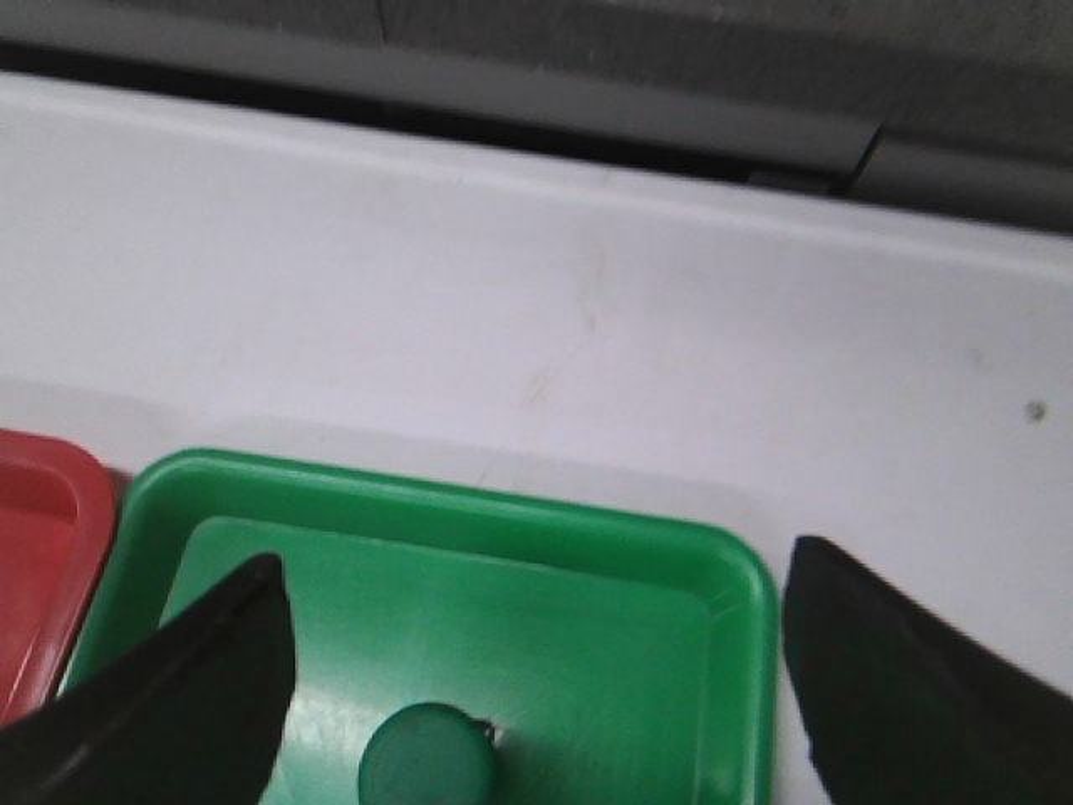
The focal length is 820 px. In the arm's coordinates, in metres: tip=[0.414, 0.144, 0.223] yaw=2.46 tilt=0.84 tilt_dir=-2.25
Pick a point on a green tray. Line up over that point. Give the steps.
Green tray: pixel (609, 636)
Spot straight below the gripper: (555, 740)
Offset right in the image ~ 0.021 m
Offset up in the image ~ 0.035 m
Image right, in the arm's axes = (cos(yaw), sin(yaw)) = (cos(2.46), sin(2.46)) = (-0.777, 0.630)
Image up, in the arm's axes = (-sin(yaw), cos(yaw)) = (-0.630, -0.777)
Move = offset right * image right + offset up * image up = 0.021 * (-0.777, 0.630) + 0.035 * (-0.630, -0.777) = (-0.038, -0.014) m
Target = tip + move = (0.414, 0.144) + (-0.038, -0.014) = (0.376, 0.130) m
Distance to move = sqrt((-0.038)**2 + (-0.014)**2) = 0.040 m
Lined up before the move (within 0.02 m)? 0.040 >= 0.02, so no
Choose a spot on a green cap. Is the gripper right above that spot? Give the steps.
Green cap: pixel (430, 755)
Spot straight below the gripper: (555, 740)
Offset right in the image ~ -0.035 m
Offset up in the image ~ -0.009 m
Image right, in the arm's axes = (cos(yaw), sin(yaw)) = (cos(2.46), sin(2.46)) = (-0.777, 0.630)
Image up, in the arm's axes = (-sin(yaw), cos(yaw)) = (-0.630, -0.777)
Move = offset right * image right + offset up * image up = -0.035 * (-0.777, 0.630) + (-0.009) * (-0.630, -0.777) = (0.033, -0.015) m
Target = tip + move = (0.414, 0.144) + (0.033, -0.015) = (0.447, 0.129) m
Distance to move = sqrt(0.033**2 + (-0.015)**2) = 0.036 m
Lined up (within 0.02 m)? 0.036 >= 0.02, so no
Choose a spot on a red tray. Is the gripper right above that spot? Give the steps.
Red tray: pixel (57, 495)
Spot straight below the gripper: (555, 740)
Offset right in the image ~ -0.190 m
Offset up in the image ~ 0.088 m
Image right, in the arm's axes = (cos(yaw), sin(yaw)) = (cos(2.46), sin(2.46)) = (-0.777, 0.630)
Image up, in the arm's axes = (-sin(yaw), cos(yaw)) = (-0.630, -0.777)
Move = offset right * image right + offset up * image up = -0.190 * (-0.777, 0.630) + 0.088 * (-0.630, -0.777) = (0.092, -0.188) m
Target = tip + move = (0.414, 0.144) + (0.092, -0.188) = (0.506, -0.044) m
Distance to move = sqrt(0.092**2 + (-0.188)**2) = 0.209 m
Lined up (within 0.02 m)? 0.209 >= 0.02, so no
